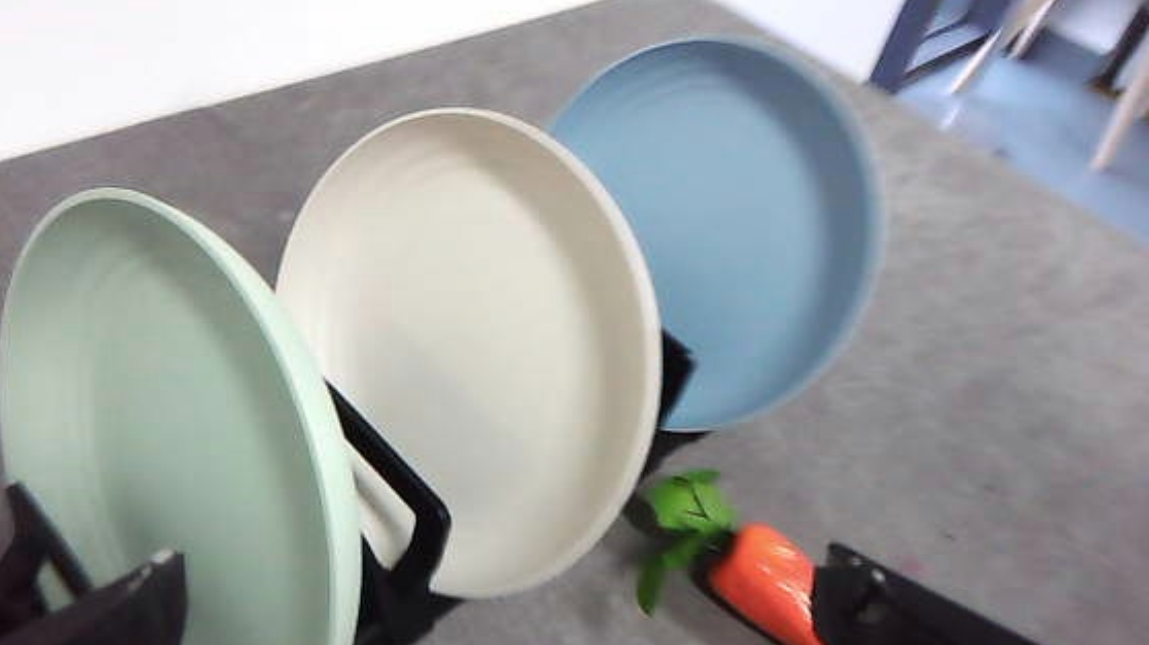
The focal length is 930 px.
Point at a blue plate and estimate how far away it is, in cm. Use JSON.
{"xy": [734, 163], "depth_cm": 49.0}
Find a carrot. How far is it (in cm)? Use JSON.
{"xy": [762, 575], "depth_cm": 43.4}
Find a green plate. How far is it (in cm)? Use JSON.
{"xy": [167, 415], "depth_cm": 35.1}
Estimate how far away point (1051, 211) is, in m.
0.783
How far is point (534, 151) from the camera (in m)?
0.364
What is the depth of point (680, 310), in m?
0.503
